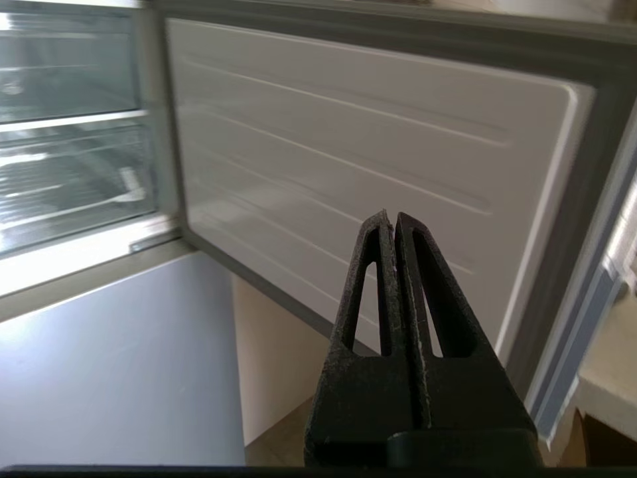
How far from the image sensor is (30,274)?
2.115 feet

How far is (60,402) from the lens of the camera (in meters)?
0.673

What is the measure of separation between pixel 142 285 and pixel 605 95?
667mm

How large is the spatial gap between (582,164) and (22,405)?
0.748m

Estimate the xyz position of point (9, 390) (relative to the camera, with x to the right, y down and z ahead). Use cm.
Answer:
(-41.7, 20.5, 61.6)

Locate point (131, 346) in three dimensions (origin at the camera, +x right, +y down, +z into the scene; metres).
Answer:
(-0.304, 0.175, 0.728)

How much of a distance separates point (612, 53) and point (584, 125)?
1.72 inches

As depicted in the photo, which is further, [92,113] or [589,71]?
[92,113]

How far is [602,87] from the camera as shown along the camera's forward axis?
0.818ft

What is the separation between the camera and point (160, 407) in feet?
2.678

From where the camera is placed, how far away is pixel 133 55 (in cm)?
63.7

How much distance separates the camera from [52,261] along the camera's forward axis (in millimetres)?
661

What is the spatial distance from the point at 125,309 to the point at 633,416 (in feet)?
2.259

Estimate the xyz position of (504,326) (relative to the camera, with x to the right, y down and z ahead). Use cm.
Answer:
(14.6, 6.9, 32.3)

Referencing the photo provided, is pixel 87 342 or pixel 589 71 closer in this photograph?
pixel 589 71

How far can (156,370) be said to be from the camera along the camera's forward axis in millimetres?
781

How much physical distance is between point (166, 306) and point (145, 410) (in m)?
0.203

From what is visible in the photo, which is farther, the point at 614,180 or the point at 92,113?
the point at 92,113

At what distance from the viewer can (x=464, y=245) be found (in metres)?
0.342

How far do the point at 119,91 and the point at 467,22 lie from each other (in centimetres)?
54.1

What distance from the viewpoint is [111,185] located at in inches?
27.95
